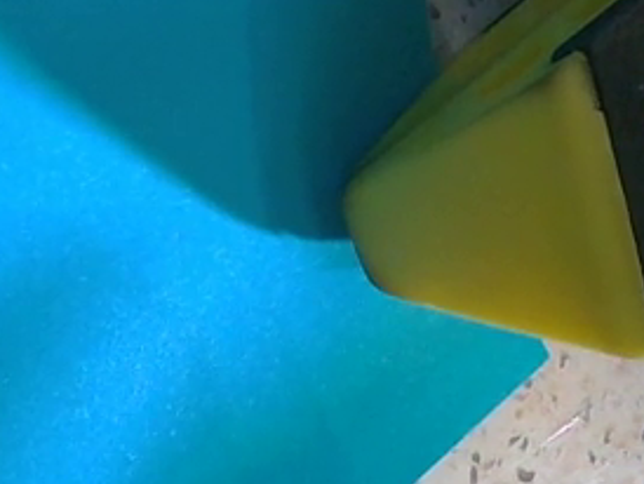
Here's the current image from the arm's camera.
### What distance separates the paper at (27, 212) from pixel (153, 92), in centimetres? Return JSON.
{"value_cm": 2.0}

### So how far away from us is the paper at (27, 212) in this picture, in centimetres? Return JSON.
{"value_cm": 9.9}

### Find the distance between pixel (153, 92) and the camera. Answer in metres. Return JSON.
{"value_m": 0.108}

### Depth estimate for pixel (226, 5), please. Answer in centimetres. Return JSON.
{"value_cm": 11.4}

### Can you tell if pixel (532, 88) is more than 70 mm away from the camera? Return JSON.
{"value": true}

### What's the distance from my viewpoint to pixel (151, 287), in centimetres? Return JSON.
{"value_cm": 10.6}

